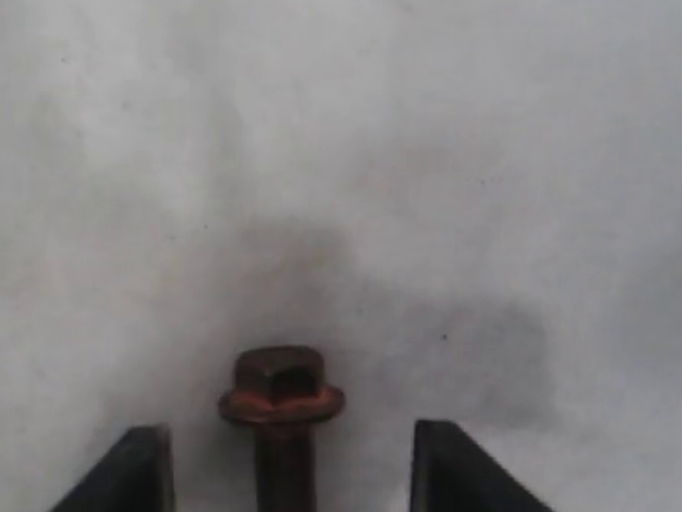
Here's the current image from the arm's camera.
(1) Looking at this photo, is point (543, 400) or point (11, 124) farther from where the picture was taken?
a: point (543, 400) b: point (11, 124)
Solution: a: point (543, 400)
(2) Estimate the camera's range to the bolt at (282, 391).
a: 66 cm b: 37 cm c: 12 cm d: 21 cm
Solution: c: 12 cm
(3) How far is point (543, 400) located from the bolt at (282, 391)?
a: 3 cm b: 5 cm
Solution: b: 5 cm
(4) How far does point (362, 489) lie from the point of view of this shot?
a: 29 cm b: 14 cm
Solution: b: 14 cm
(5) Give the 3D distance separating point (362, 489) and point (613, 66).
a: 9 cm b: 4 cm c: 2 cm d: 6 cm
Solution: a: 9 cm
